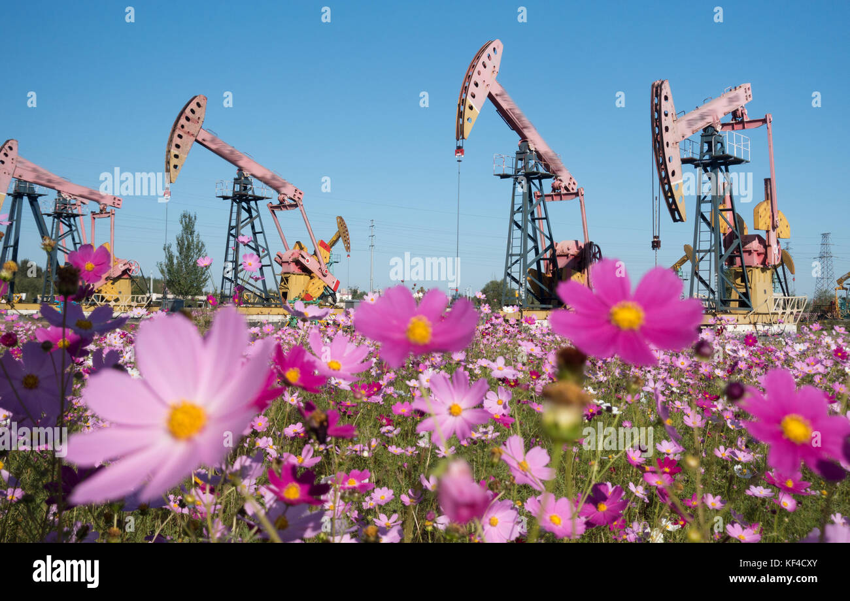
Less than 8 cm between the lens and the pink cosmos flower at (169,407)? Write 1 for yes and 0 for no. 0
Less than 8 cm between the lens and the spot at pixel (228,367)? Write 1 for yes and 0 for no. 0
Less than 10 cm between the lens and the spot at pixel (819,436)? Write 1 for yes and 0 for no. 0
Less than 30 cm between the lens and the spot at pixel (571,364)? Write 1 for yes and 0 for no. 1
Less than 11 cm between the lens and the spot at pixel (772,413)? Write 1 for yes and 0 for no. 0
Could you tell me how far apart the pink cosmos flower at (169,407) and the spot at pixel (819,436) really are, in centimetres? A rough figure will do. Just about 24 cm.
